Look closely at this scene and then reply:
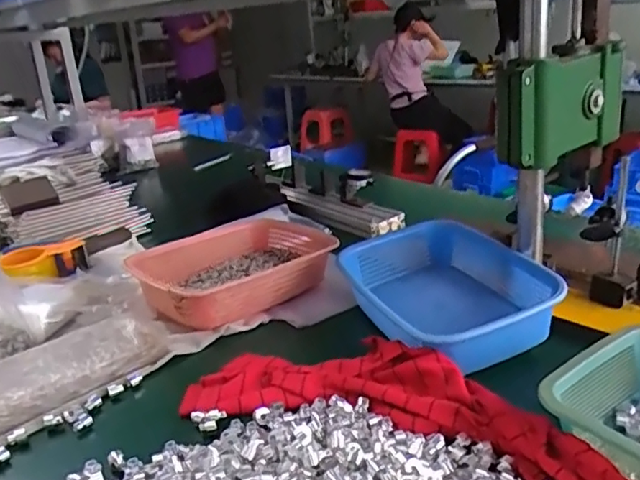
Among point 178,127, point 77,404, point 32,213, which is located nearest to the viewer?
point 77,404

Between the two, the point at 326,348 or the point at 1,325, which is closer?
the point at 1,325

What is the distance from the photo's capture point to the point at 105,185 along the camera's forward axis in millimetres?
1215

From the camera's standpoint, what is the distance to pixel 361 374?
619 mm

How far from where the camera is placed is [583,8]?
2.245 feet

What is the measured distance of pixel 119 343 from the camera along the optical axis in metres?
0.680

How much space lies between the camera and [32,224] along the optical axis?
3.537 feet

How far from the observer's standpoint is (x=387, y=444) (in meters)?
0.517

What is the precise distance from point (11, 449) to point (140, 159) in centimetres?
113.1

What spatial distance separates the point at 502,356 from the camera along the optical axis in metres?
0.645

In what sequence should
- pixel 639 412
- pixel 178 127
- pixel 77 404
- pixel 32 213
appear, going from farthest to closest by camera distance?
1. pixel 178 127
2. pixel 32 213
3. pixel 77 404
4. pixel 639 412

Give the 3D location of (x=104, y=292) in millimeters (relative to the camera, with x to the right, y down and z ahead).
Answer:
(-324, 78, 851)

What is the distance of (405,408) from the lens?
566 millimetres

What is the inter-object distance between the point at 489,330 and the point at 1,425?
517 millimetres

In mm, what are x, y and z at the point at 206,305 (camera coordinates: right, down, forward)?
(-145, 84, 725)

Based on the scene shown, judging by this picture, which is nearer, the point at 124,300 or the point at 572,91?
the point at 572,91

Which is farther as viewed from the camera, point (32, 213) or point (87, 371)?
point (32, 213)

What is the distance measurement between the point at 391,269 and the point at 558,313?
24.7 centimetres

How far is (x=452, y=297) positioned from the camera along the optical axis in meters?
0.788

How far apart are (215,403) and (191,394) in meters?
0.038

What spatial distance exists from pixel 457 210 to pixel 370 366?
0.598 m

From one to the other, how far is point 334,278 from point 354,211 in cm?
27.7

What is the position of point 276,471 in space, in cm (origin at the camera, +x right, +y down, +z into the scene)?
(-3.6, 19.1, 46.6)
